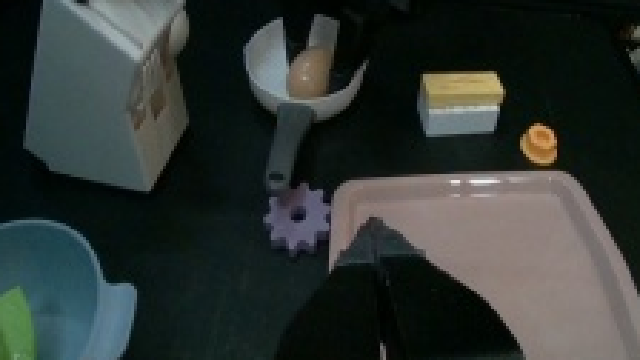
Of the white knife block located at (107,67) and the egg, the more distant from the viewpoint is the egg.
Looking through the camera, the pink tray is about 33 centimeters away.
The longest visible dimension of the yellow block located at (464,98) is 8 centimeters.
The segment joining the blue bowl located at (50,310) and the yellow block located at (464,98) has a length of 33 centimeters.
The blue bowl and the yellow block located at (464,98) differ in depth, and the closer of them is the blue bowl.
